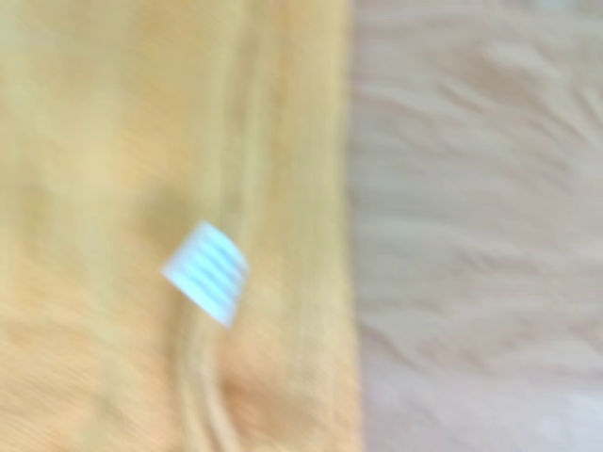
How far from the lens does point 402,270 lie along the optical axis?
24.1 cm

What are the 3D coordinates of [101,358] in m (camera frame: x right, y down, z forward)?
(-0.083, 0.051, 0.226)

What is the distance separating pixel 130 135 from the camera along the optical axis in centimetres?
23.8

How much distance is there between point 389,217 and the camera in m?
0.243

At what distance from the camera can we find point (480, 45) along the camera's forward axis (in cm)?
25.0

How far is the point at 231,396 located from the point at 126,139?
0.375 feet

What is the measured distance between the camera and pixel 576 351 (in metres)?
0.241

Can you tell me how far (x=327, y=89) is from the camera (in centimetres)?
24.3

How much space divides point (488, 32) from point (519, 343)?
13.6cm

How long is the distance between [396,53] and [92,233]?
0.150 metres

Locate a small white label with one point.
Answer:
(205,273)

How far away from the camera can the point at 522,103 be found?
249mm

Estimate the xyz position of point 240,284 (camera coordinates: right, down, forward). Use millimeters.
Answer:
(-28, 23, 231)

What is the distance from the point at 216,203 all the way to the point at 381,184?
2.79 inches

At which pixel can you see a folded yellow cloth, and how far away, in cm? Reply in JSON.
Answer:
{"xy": [171, 227], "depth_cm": 23.4}

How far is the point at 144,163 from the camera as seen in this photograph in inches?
9.32
